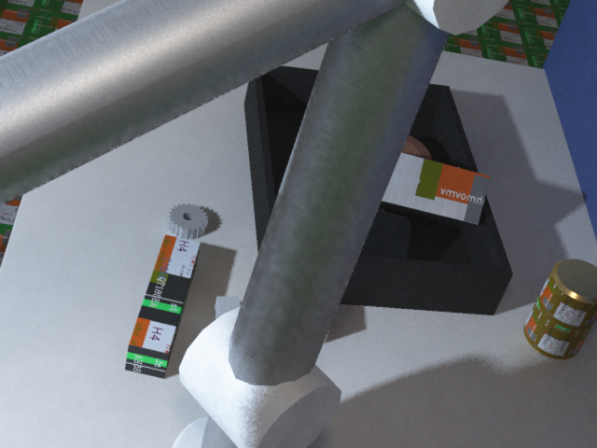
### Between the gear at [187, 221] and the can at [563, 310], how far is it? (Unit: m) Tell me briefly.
I'd say 0.47 m.

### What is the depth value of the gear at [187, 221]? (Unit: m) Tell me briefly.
The gear at [187, 221] sits about 1.35 m away.

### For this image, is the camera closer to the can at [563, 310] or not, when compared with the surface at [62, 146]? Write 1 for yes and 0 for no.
0

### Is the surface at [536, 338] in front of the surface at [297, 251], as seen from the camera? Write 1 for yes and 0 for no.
0

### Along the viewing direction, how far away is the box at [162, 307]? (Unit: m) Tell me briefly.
Depth: 1.20 m.

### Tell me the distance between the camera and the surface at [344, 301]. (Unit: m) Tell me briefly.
About 1.32 m.

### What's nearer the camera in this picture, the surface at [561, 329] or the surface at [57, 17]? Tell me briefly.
The closer one is the surface at [561, 329].

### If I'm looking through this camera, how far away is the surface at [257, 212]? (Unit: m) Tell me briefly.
About 1.38 m from the camera.

